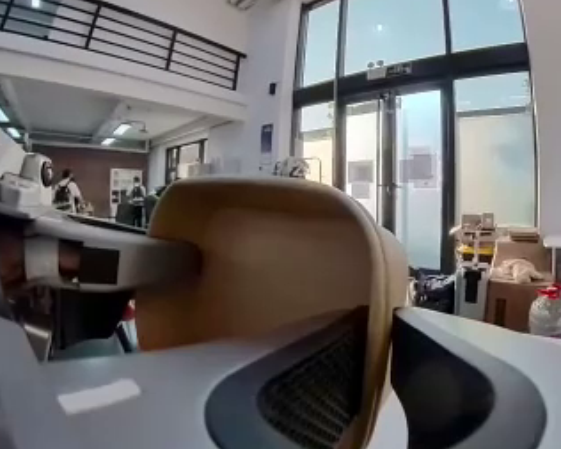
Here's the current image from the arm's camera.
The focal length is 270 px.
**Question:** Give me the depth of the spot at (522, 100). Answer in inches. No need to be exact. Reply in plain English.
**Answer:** The spot at (522, 100) is at a depth of 66 in.

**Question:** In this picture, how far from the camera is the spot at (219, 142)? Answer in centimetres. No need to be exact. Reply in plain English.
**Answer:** In this image, the depth of the spot at (219, 142) is roughly 538 cm.

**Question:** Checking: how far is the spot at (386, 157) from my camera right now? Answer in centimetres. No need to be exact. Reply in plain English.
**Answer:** Seen from the camera, the spot at (386, 157) lies at a depth of 294 cm.

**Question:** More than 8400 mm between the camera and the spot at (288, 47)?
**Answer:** No

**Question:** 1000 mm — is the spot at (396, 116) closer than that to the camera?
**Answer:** No

